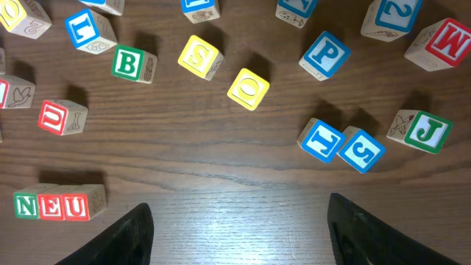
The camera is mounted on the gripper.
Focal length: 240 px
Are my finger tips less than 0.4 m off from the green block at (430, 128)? yes
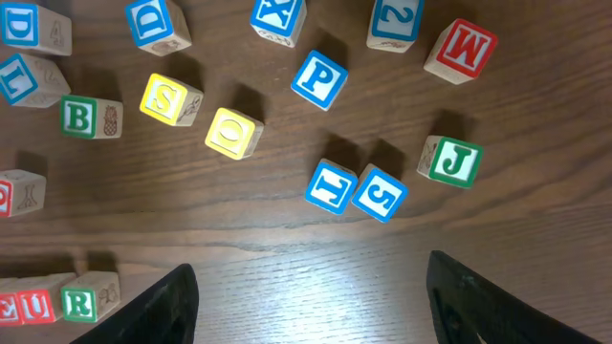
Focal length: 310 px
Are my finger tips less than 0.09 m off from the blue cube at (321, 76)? no
